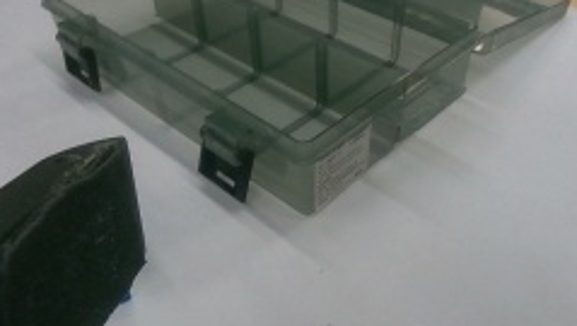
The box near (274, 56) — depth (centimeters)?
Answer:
That's 28.6 centimeters.
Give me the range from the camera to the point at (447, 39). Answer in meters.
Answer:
The camera is 0.274 meters from the point at (447, 39).
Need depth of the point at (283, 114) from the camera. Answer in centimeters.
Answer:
About 27.2 centimeters from the camera.
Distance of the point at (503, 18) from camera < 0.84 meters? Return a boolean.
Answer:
true
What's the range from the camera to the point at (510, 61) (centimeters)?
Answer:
That's 30.7 centimeters.
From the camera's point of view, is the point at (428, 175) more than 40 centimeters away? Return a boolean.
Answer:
false
